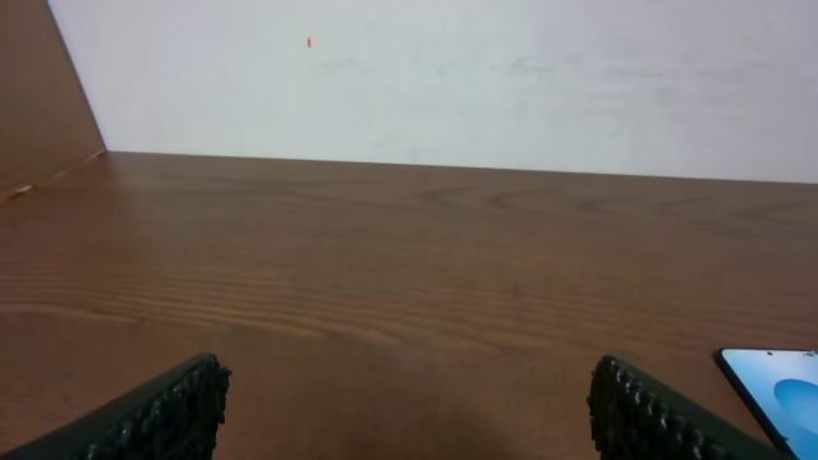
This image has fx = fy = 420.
### Quick one: is the phone leftward of the tool tip? (yes/no)
no

### Tell me how far into the scene the phone sits, measured from the camera. I need it in inches. Digits only.
11.3

